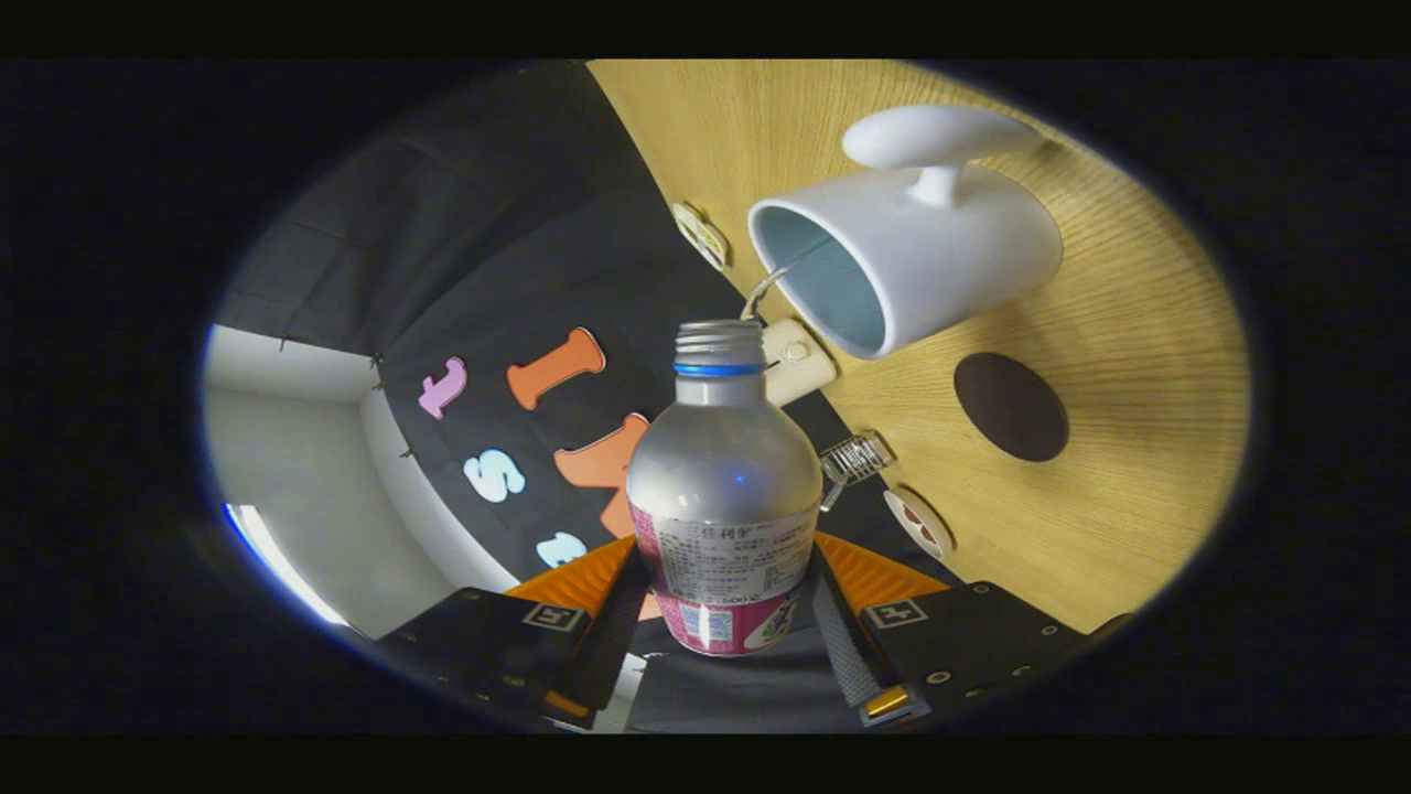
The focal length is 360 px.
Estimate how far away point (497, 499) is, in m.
0.80
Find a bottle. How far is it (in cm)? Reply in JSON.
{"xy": [722, 470], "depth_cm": 9.5}
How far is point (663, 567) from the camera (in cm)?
10.8
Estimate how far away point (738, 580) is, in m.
0.10
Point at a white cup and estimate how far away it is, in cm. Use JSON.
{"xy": [918, 240], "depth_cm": 7.4}
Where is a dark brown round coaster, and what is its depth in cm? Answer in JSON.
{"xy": [1006, 398], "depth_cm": 15.8}
